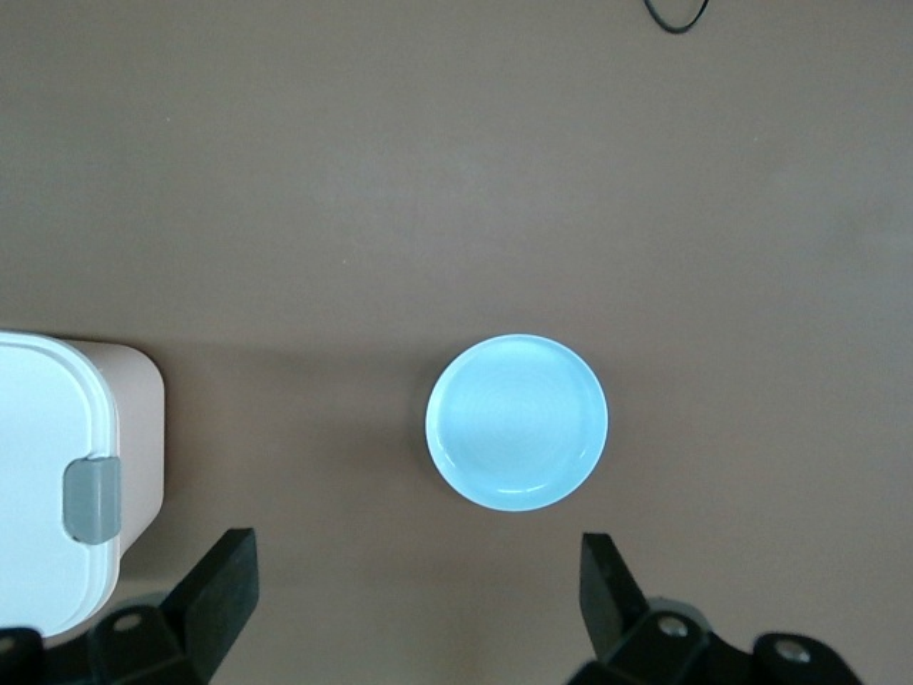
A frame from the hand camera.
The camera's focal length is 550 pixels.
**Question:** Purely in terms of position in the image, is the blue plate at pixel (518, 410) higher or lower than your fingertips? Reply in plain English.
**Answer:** The blue plate at pixel (518, 410) is higher in the image.

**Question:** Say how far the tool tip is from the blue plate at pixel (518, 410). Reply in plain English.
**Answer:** 41.3 centimetres from the fingertips.

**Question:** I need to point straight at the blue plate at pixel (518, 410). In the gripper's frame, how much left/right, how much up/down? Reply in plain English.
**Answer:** Shift 7.5 centimetres to the right and 5.5 centimetres down.

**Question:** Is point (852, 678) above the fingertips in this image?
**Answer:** No.

